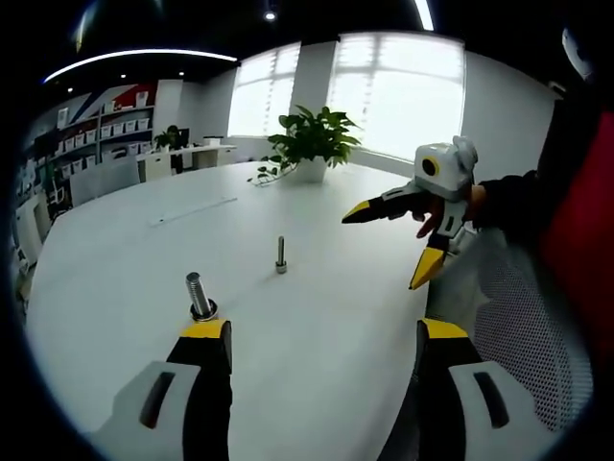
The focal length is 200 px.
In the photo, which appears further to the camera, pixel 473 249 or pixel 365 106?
pixel 365 106

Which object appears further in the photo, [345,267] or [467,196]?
[345,267]

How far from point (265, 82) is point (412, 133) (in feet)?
9.036

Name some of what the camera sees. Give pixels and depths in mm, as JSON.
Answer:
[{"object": "potted plant", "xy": [309, 143], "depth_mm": 805}]

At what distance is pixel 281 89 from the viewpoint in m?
2.735

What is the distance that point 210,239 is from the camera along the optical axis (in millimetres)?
369

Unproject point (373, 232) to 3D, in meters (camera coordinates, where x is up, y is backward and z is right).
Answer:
(0.002, -0.503, 0.141)

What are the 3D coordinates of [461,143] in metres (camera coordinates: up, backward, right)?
(0.112, -0.187, 0.179)

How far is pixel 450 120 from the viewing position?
65.08 inches

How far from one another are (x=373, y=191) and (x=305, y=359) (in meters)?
0.859

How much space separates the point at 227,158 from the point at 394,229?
10.267 ft

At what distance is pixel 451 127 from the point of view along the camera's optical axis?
5.501 ft

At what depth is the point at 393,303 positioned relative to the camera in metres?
0.280

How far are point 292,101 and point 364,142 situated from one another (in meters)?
1.365

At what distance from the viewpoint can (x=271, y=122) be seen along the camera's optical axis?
3.060 metres

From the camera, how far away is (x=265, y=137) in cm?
315.3

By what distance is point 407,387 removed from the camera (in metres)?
0.155

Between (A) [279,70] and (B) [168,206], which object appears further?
(A) [279,70]
